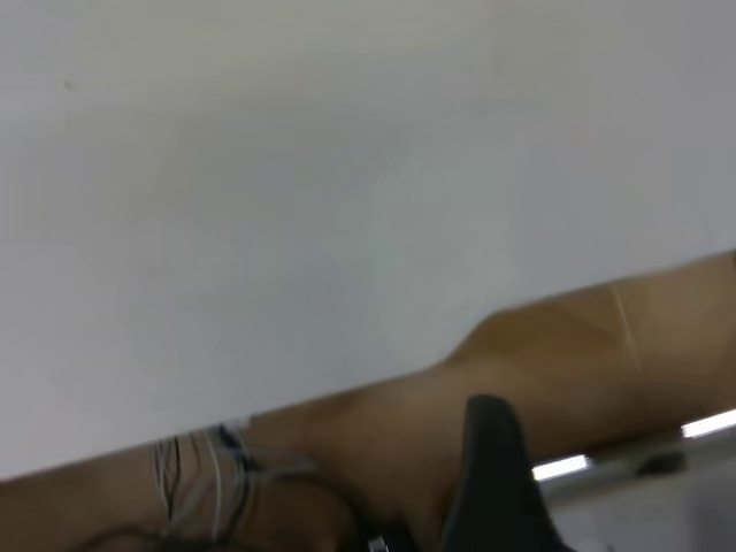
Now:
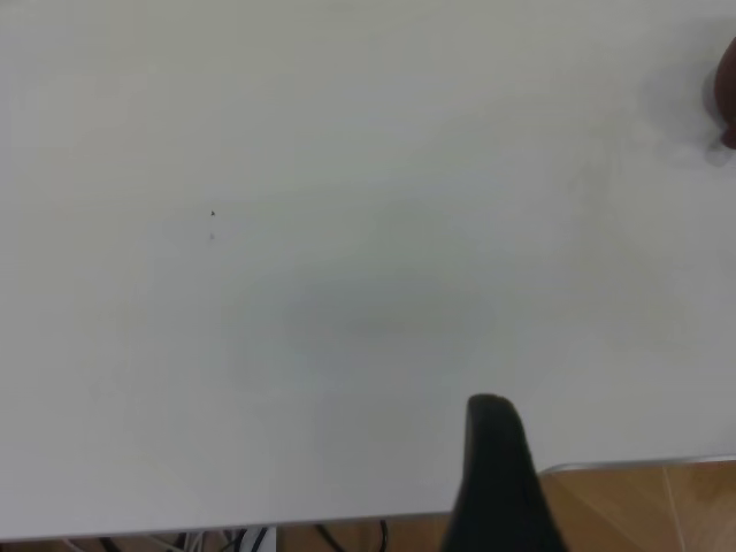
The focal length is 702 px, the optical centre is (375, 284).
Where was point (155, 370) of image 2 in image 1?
[54, 289]
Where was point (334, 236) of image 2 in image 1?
[219, 99]
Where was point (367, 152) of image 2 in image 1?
out of view
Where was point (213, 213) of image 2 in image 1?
[71, 93]
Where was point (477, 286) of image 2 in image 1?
[391, 133]
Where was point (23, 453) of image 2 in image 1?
out of view
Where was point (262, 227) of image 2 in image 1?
[133, 100]
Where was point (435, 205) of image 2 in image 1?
[328, 41]
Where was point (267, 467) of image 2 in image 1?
[202, 369]
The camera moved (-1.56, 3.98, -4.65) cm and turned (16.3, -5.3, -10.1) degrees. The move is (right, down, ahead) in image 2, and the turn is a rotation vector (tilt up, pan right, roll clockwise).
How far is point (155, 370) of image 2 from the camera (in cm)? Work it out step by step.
Same point in image 1: (54, 289)
Lens distortion: small
Corrected for the turn = (54, 289) rotated by (-16.3, 5.3, 10.1) degrees = (107, 438)
Parallax in y = 438 − 370 = 68 px
Pixels from centre = 438 − 284 = 154 px
Depth = (focal length × move down − pixels from centre × move ahead) / parallax = (702 × 3.98 − 154 × (-4.65)) / 68 = (2793.96 − (-716.1)) / 68 = 3510.06 / 68 = 51.6 cm
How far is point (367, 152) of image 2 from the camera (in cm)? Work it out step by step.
Same point in image 1: out of view, so can't triangulate
Estimated depth ≈ 58.0 cm
